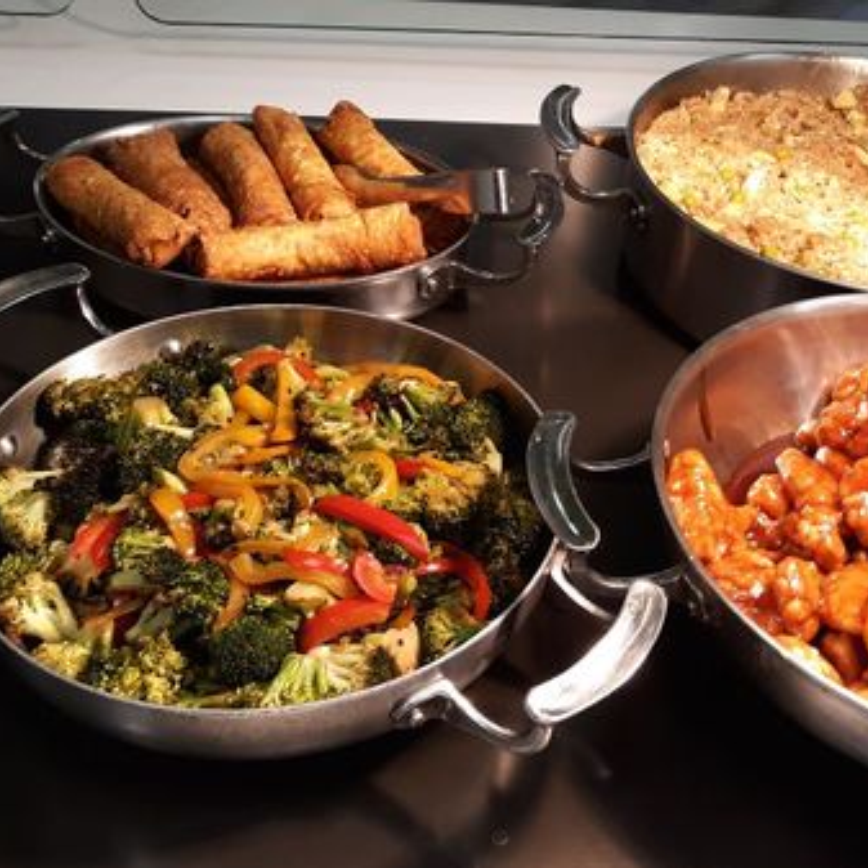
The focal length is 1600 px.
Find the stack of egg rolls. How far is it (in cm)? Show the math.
Pixel: (248, 199)
Endpoints: (50, 191), (415, 212)
Size in pixels = sqrt((415 - 50)^2 + (212 - 191)^2) = 366 px
Physical size ≈ 22.8 cm
Distance from the camera = focal length * physical size / size in pixels = 1600 * 22.8 / 366 = 99.7 cm
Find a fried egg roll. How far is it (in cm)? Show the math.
Pixel: (312, 248)
Endpoints: (191, 258), (421, 235)
Size in pixels = sqrt((421 - 191)^2 + (258 - 235)^2) = 231 px
Physical size ≈ 14.0 cm
Distance from the camera = focal length * physical size / size in pixels = 1600 * 14.0 / 231 = 97.0 cm
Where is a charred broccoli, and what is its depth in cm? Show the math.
Pixel: (333, 670)
Endpoints: (261, 699), (413, 652)
Size in pixels = sqrt((413 - 261)^2 + (699 - 652)^2) = 159 px
Physical size ≈ 7.2 cm
Distance from the camera = focal length * physical size / size in pixels = 1600 * 7.2 / 159 = 72.5 cm
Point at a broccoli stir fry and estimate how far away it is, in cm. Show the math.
Pixel: (256, 526)
Endpoints: (9, 547), (529, 506)
Size in pixels = sqrt((529 - 9)^2 + (547 - 506)^2) = 522 px
Physical size ≈ 25.7 cm
Distance from the camera = focal length * physical size / size in pixels = 1600 * 25.7 / 522 = 78.8 cm
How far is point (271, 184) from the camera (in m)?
1.025
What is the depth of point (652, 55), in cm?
138.3
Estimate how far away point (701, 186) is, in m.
1.084
